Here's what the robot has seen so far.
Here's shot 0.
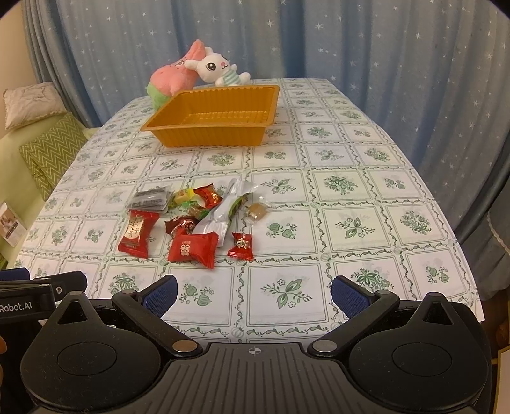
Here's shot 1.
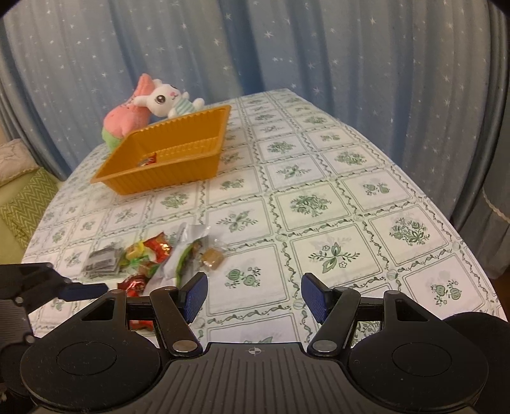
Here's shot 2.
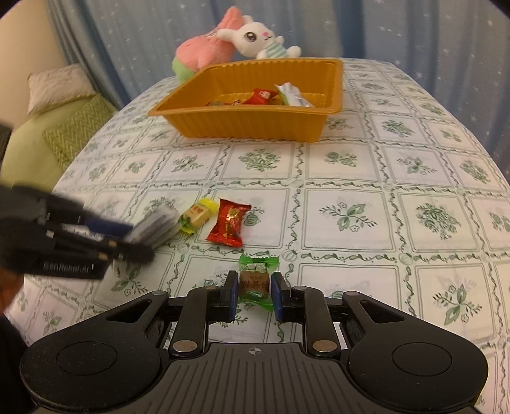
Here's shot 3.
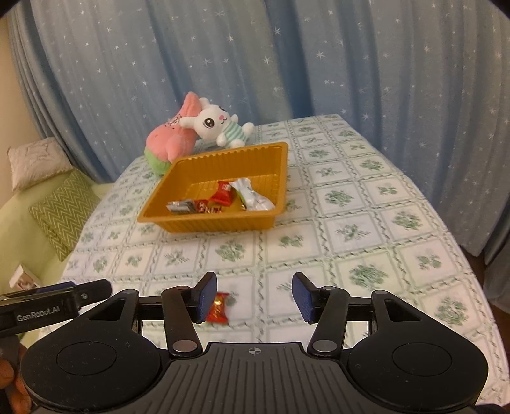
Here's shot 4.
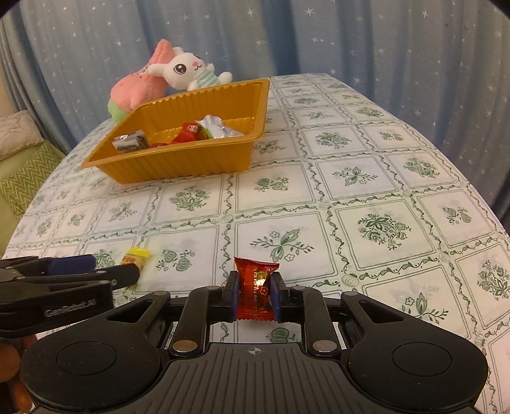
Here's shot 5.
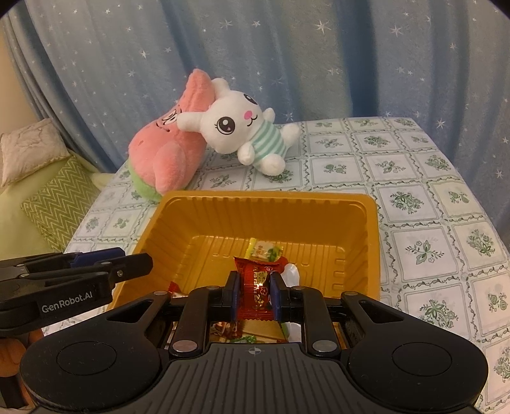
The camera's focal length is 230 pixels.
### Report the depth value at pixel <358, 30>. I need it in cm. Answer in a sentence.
The z-distance from the camera to pixel <358, 30> is 37.7 centimetres.

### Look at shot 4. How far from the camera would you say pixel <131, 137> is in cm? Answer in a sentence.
The image puts pixel <131, 137> at a depth of 25.4 centimetres.

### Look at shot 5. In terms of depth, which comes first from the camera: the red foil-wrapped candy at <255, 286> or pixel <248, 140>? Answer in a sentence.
Of pixel <248, 140> and the red foil-wrapped candy at <255, 286>, the one nearer the lens is the red foil-wrapped candy at <255, 286>.

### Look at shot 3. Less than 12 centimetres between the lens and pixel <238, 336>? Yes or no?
No.

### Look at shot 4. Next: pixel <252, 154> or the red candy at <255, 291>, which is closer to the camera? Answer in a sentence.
Of pixel <252, 154> and the red candy at <255, 291>, the camera is closer to the red candy at <255, 291>.

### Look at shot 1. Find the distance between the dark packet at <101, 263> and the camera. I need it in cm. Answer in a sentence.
The distance from the camera to the dark packet at <101, 263> is 27.1 centimetres.

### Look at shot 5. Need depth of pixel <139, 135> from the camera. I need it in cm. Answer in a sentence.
The estimated depth of pixel <139, 135> from the camera is 36.7 centimetres.

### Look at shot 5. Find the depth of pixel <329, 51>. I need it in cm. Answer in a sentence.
Pixel <329, 51> is at a depth of 37.9 centimetres.

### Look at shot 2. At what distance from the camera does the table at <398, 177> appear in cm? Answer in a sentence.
The camera is separated from the table at <398, 177> by 22.9 centimetres.

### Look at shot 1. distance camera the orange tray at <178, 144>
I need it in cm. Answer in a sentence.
From the lens, the orange tray at <178, 144> is about 52.4 centimetres away.

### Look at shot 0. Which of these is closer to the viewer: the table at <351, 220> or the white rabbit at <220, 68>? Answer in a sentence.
From the camera's viewpoint, the closer of the table at <351, 220> and the white rabbit at <220, 68> is the table.

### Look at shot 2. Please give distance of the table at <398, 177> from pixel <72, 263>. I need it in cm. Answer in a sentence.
The distance separating the table at <398, 177> and pixel <72, 263> is roughly 30.4 centimetres.

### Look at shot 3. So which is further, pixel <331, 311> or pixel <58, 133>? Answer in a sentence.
Between pixel <331, 311> and pixel <58, 133>, the one lying at greater depth is pixel <58, 133>.

